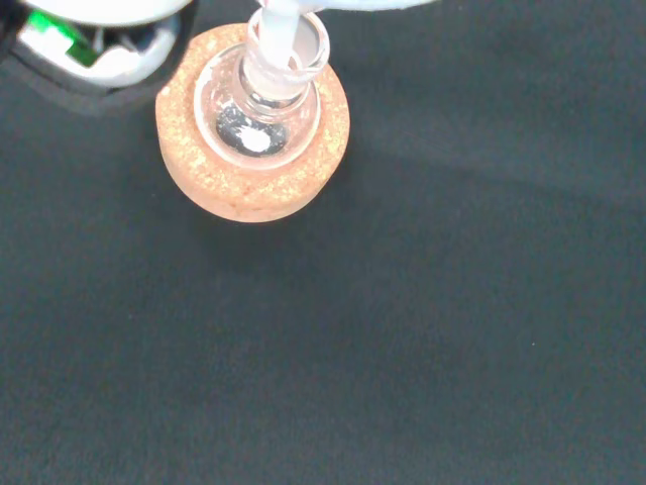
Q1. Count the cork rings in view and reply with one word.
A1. One

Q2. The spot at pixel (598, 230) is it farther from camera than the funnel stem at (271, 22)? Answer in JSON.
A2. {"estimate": true}

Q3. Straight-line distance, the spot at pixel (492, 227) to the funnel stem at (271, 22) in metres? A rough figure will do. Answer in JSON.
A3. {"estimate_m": 0.16}

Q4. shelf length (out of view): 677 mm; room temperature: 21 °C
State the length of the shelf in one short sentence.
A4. The shelf is 677 mm long.

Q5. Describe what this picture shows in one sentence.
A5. A clear glass flask sits on a round cork ring on a dark surface, with a whitish translucent piece inserted in its neck and part of a white and black device at the upper left.

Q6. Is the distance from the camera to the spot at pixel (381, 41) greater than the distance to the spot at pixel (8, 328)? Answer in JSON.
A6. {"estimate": true}

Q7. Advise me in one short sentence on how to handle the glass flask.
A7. Grip it gently by the neck and keep it upright, since glass can break.

